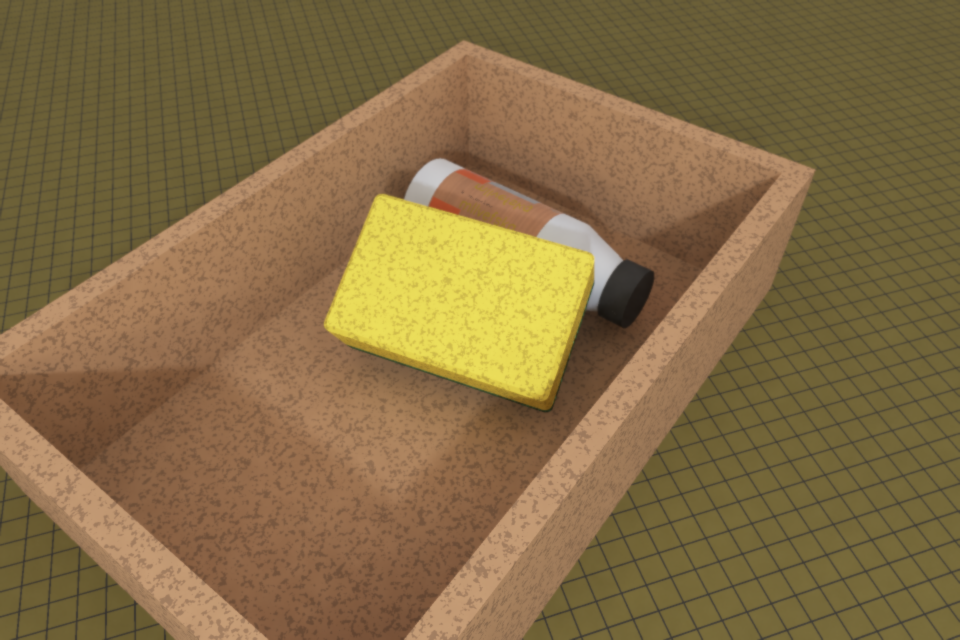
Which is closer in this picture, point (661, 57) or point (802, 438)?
point (802, 438)

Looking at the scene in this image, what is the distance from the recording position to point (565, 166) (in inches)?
16.52

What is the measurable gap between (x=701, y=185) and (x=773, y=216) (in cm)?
5.8

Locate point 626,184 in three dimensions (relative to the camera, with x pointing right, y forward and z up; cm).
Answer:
(7.7, 40.1, 7.1)

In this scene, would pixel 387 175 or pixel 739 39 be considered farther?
pixel 739 39

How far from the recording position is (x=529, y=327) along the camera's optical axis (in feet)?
1.03

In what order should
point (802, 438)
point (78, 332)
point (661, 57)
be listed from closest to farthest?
point (78, 332) < point (802, 438) < point (661, 57)

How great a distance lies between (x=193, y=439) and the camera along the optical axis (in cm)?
33.3

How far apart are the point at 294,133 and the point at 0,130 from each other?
0.636ft

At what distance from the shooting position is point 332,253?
0.40 m

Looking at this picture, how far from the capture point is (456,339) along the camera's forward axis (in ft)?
1.04

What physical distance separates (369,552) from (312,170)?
174mm

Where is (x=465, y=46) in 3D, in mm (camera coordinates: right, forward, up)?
(-8, 421, 150)

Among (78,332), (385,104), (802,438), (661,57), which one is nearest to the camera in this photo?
(78,332)

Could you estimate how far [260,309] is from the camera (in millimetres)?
371

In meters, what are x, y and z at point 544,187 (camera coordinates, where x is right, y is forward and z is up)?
(0.037, 0.440, 0.076)

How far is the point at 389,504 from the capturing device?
0.31 meters

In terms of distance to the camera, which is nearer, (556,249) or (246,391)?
(556,249)

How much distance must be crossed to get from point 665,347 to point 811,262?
0.18 m

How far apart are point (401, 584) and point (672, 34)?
1.534ft

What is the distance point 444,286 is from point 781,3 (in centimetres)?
45.9

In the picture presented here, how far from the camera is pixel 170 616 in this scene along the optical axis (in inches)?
8.64

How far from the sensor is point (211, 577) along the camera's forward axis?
0.29 m
